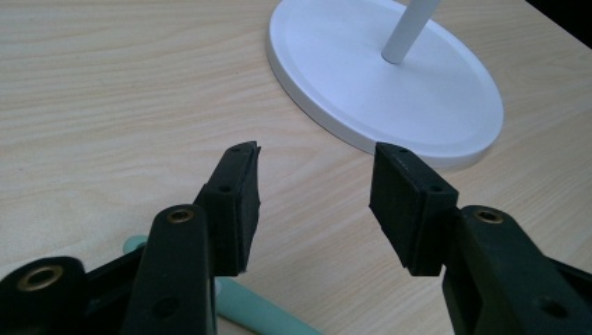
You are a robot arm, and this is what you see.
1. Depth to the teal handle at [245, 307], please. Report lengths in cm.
12.8 cm
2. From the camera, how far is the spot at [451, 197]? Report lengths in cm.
7.8 cm
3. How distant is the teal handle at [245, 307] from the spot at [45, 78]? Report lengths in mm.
168 mm
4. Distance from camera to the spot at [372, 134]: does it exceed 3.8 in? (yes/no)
yes
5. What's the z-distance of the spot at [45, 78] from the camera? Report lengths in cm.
17.0 cm
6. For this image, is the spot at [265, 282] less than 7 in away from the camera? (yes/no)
yes
